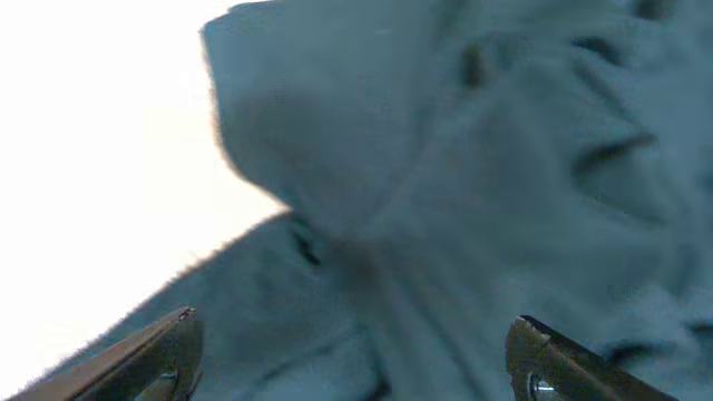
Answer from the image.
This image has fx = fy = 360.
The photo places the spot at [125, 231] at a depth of 18.9cm.
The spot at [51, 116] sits 19.4cm from the camera.
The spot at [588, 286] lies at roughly 19.4cm from the camera.
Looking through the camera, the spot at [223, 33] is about 21.0cm away.
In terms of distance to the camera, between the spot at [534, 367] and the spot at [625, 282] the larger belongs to the spot at [625, 282].
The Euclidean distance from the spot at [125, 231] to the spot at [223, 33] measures 12.3cm.
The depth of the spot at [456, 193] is 19.4cm.
